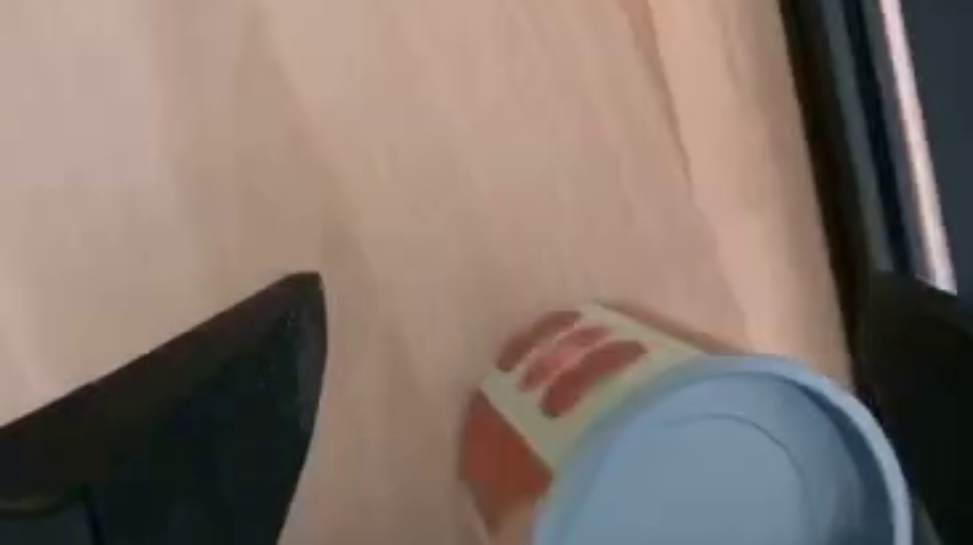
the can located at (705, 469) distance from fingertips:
6 centimeters.
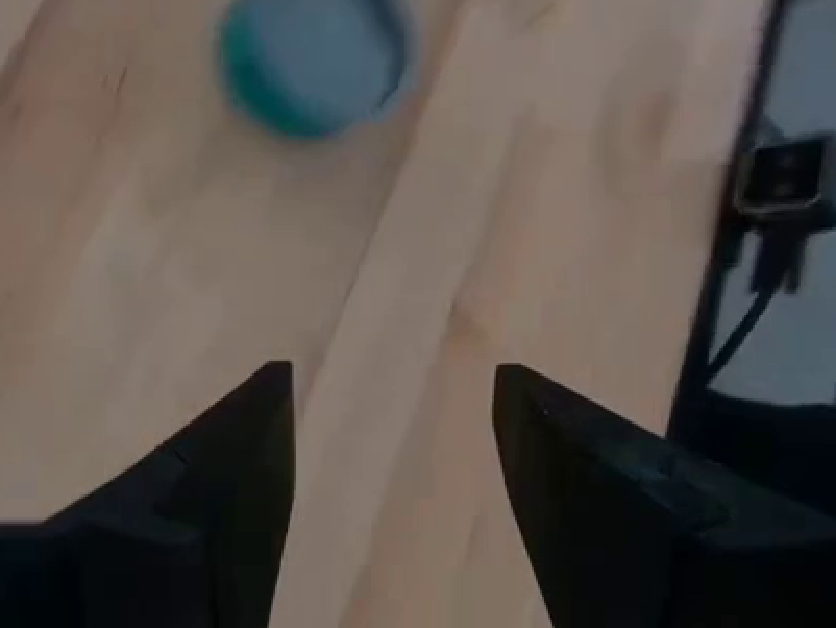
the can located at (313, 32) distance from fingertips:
16 centimeters.
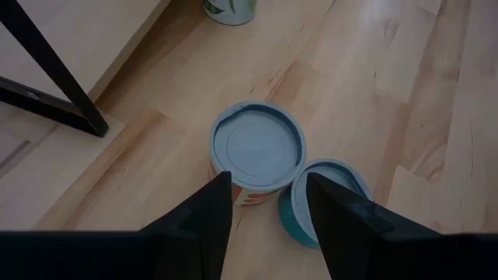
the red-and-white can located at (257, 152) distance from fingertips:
6 centimeters.
